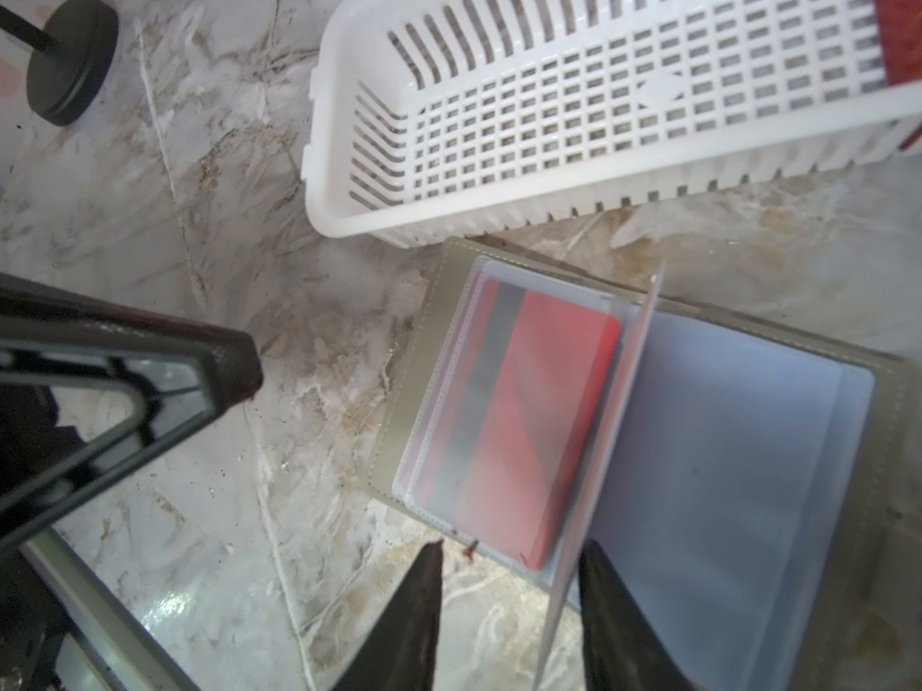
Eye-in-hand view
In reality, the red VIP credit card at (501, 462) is fifty-five millimetres wide.
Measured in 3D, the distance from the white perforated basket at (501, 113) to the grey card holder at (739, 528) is one hundred seventy-seven millimetres.
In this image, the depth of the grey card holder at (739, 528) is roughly one hundred nineteen millimetres.
